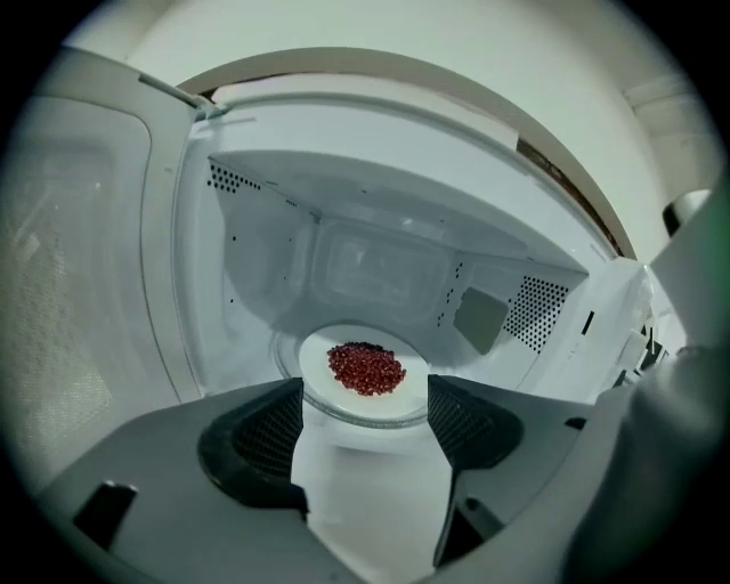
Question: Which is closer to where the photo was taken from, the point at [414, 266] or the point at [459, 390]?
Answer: the point at [459, 390]

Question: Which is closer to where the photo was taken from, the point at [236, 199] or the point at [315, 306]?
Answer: the point at [236, 199]

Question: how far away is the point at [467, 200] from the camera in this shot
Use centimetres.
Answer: 7.5 centimetres

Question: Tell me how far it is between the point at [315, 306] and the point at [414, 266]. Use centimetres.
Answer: 17.4 centimetres

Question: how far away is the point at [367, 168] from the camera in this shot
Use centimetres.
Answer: 7.4 centimetres

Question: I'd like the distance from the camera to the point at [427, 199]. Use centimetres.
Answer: 9.1 centimetres

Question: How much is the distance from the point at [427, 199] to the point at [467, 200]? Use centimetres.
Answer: 2.3 centimetres

